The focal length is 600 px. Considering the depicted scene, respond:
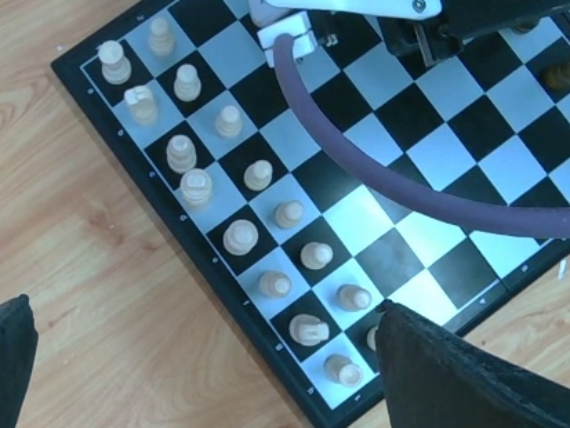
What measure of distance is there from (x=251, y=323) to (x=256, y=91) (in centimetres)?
14.0

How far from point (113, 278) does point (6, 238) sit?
71mm

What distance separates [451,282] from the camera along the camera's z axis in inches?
14.62

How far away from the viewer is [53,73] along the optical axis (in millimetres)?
368

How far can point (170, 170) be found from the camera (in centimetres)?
35.4

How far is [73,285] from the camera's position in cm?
35.4

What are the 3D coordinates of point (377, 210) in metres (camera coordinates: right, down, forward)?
(0.054, -0.002, 0.369)

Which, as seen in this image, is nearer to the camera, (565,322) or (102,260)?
(102,260)

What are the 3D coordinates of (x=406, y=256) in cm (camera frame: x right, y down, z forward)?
(7.1, 2.6, 36.9)

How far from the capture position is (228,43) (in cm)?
36.9

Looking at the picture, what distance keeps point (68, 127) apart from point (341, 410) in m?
0.24

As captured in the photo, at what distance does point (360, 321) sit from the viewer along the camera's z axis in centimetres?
36.0

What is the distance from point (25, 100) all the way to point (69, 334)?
150 millimetres

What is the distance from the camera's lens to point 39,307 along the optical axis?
0.35 m

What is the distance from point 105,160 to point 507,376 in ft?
1.01

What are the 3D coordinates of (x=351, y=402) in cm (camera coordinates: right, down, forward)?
(3.8, 11.1, 35.4)

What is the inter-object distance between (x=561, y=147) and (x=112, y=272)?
287 millimetres

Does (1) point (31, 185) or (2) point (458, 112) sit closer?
(1) point (31, 185)

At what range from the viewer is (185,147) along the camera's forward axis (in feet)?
1.04

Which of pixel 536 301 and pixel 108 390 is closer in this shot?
pixel 108 390

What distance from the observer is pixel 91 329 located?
0.35 meters
